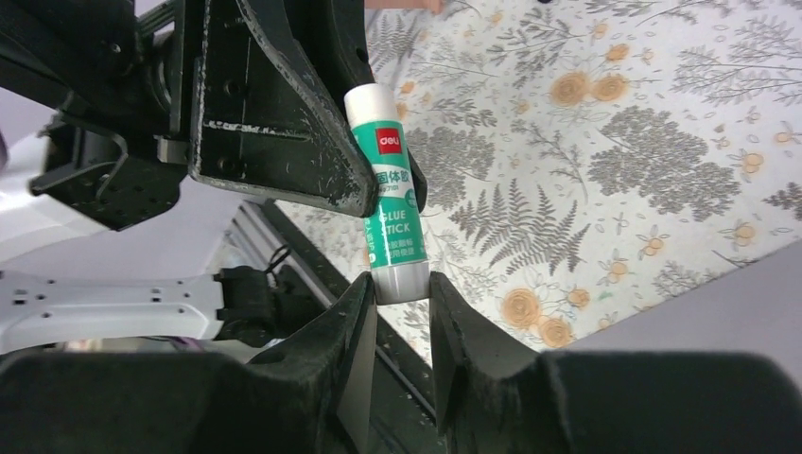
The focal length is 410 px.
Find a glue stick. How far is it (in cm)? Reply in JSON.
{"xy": [393, 232], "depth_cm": 13.2}
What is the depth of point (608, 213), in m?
0.381
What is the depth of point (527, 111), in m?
0.459
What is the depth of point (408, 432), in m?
0.451
